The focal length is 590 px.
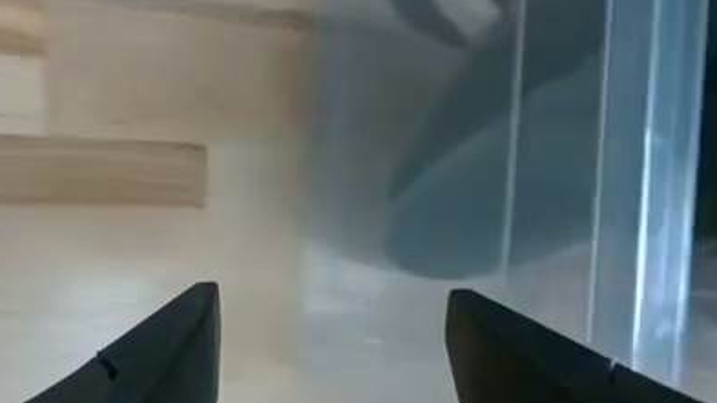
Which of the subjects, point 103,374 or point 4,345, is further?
point 4,345

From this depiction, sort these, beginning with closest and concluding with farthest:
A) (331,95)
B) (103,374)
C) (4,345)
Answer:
(103,374), (4,345), (331,95)

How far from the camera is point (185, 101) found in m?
0.205

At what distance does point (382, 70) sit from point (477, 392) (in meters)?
0.175

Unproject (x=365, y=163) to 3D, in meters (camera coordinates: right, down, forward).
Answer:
(0.002, -0.016, 0.247)

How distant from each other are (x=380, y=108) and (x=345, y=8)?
1.68 inches

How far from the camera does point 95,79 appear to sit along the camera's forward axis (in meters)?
0.188

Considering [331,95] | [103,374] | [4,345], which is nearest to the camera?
[103,374]

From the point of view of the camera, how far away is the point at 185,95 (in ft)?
0.672

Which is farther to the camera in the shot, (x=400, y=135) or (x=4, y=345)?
(x=400, y=135)

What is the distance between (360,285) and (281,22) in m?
0.110

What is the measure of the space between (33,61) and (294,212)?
10.6 cm

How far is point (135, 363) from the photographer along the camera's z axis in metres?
0.070

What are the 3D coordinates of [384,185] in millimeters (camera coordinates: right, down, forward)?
(10, -7, 253)

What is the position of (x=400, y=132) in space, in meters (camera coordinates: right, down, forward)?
(0.017, -0.029, 0.252)

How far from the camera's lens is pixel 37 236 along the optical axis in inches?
7.02

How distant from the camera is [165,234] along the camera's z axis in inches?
7.94

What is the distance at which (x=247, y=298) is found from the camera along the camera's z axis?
0.720ft

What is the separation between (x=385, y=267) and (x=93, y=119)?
0.132 meters

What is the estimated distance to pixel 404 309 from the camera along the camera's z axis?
0.260 meters

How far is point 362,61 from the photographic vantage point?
24.5 cm
